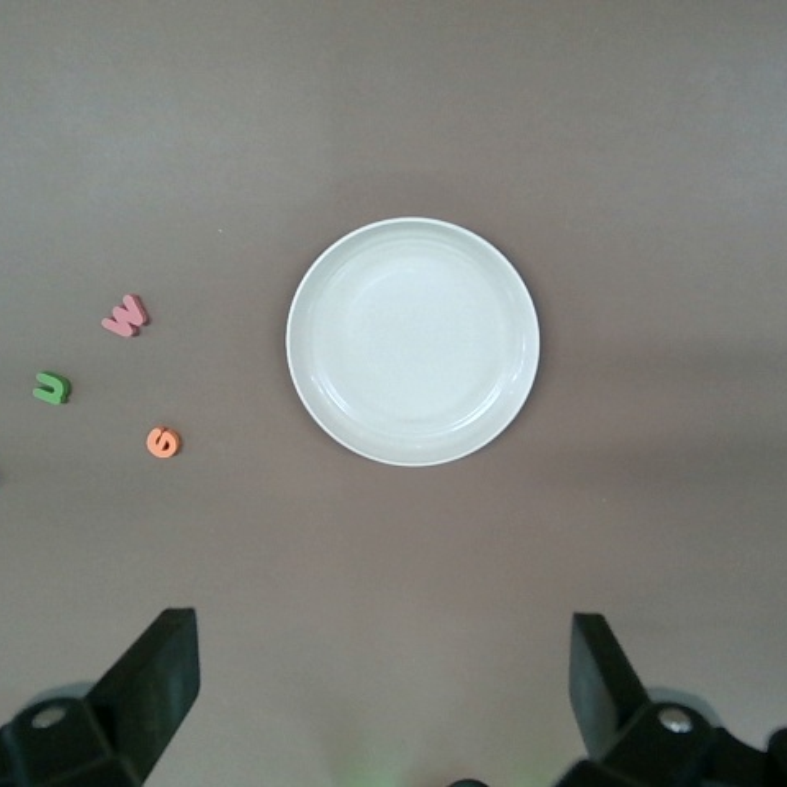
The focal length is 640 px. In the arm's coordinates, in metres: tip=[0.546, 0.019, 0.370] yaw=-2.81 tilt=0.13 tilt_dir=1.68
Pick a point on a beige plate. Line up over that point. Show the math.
Beige plate: pixel (413, 341)
Where the gripper would land: (427, 360)
Offset right in the picture ≈ -0.010 m
Offset up in the picture ≈ 0.016 m
Picture right, in the arm's axes = (cos(yaw), sin(yaw)) = (cos(-2.81), sin(-2.81)) = (-0.946, -0.326)
Picture up, in the arm's axes = (-sin(yaw), cos(yaw)) = (0.326, -0.946)
Move = offset right × picture right + offset up × picture up = -0.010 × (-0.946, -0.326) + 0.016 × (0.326, -0.946) = (0.015, -0.012) m
Target = tip + move = (0.546, 0.019) + (0.015, -0.012) = (0.561, 0.007) m
Distance to move = √(0.015² + (-0.012)²) = 0.019 m
Lined up before moving (within 0.02 m)? 0.019 < 0.02, so yes
